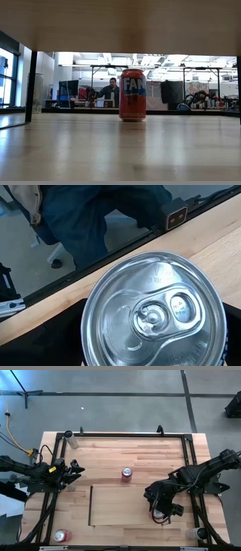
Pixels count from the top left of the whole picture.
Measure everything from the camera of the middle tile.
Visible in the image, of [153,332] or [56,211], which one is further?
[56,211]

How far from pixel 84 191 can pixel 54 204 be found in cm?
11.7

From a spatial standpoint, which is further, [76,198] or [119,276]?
[76,198]

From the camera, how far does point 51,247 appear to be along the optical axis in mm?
1403

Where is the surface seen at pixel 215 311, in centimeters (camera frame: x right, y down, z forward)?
(3.5, 1.3, 6.9)

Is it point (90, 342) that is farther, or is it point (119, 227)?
point (119, 227)

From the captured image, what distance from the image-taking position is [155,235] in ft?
1.266

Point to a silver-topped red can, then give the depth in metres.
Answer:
(154, 320), 0.069 metres

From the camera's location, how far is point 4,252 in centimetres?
144.3

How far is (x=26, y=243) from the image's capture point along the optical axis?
56.76 inches

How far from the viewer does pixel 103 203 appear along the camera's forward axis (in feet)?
2.596

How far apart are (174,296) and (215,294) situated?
16mm

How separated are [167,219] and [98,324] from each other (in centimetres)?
31.1

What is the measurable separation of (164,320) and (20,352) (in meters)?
0.044

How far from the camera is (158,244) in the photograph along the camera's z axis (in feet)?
1.243

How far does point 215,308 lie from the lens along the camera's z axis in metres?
0.070

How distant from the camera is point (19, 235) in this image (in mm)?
1479

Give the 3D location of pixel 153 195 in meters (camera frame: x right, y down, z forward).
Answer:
(0.119, -0.288, 0.693)
